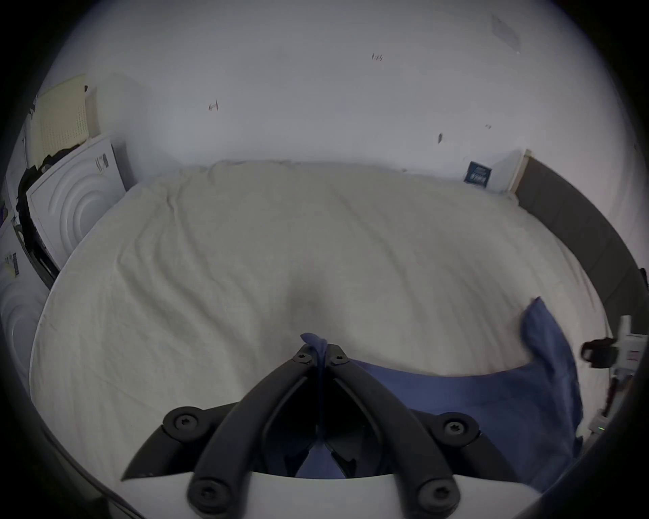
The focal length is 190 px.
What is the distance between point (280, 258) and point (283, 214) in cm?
13.3

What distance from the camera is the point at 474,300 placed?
0.847 feet

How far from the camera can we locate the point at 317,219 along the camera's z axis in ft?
1.251

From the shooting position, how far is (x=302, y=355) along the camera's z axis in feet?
0.306

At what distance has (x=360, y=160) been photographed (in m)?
0.743

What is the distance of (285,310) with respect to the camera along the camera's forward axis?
23.4cm

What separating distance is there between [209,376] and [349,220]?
1.169ft

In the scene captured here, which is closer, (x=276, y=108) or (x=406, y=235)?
(x=406, y=235)

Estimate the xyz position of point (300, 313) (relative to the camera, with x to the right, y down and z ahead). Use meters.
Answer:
(-0.030, 0.066, 0.233)

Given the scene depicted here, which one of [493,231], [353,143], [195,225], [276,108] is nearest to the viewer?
[195,225]

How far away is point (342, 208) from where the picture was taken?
419 mm

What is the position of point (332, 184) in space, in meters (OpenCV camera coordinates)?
(0.022, -0.216, 0.517)

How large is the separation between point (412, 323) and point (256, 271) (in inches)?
9.20

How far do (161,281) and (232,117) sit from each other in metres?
0.716

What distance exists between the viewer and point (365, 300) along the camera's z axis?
0.254 metres

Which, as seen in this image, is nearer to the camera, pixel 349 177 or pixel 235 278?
pixel 235 278

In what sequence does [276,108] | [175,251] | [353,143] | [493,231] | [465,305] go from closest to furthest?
1. [465,305]
2. [175,251]
3. [493,231]
4. [276,108]
5. [353,143]

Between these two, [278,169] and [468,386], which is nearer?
[468,386]

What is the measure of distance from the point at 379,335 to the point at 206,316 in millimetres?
221

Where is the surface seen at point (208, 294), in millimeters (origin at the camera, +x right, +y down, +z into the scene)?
(-164, 48, 236)

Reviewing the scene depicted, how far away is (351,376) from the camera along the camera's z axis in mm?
73

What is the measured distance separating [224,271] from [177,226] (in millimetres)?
211

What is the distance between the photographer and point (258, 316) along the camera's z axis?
0.736 ft
